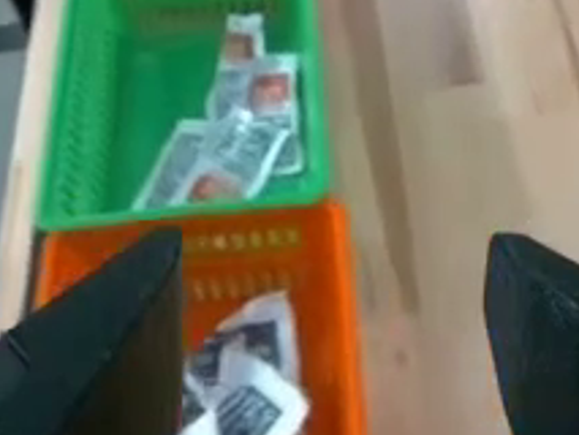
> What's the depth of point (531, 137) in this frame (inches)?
approx. 15.3 in
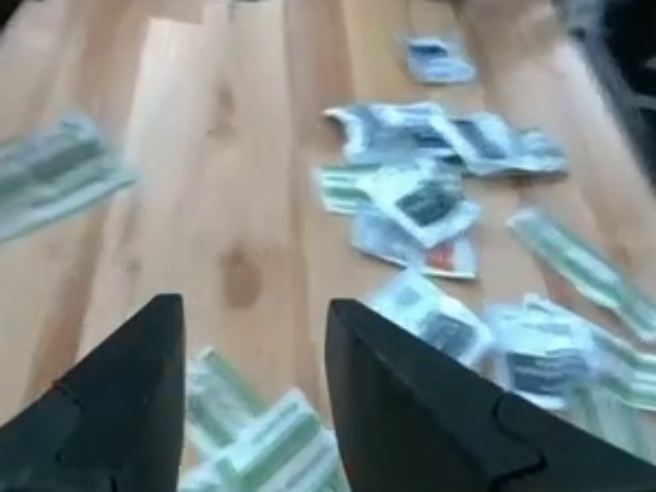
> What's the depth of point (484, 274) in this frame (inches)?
approx. 14.6 in
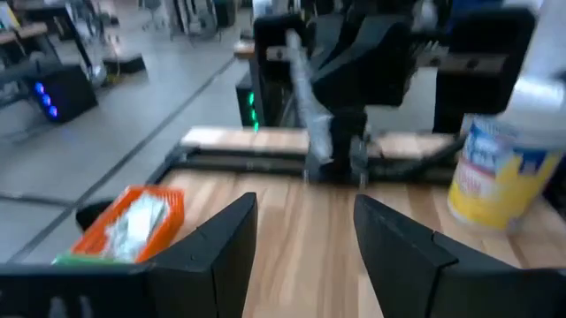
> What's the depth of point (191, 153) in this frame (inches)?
approx. 25.9 in
